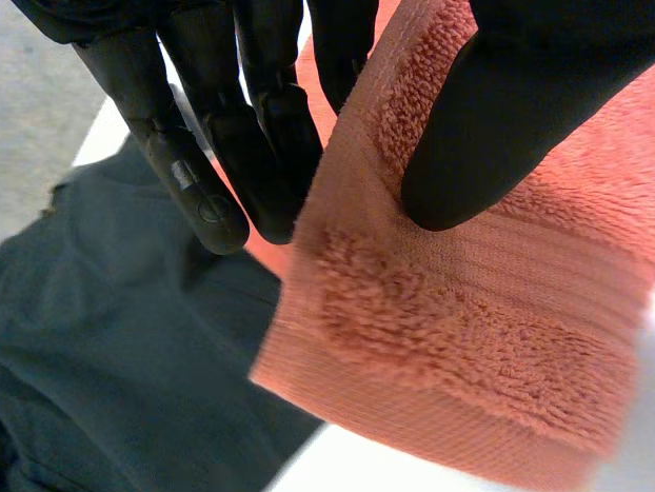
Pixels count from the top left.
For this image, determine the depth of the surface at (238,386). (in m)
0.239 m.
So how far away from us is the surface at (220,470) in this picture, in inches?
9.0 in.
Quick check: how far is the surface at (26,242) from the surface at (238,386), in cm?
31.8 cm.
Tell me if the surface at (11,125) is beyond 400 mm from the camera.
Yep.
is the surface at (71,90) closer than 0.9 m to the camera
Yep.
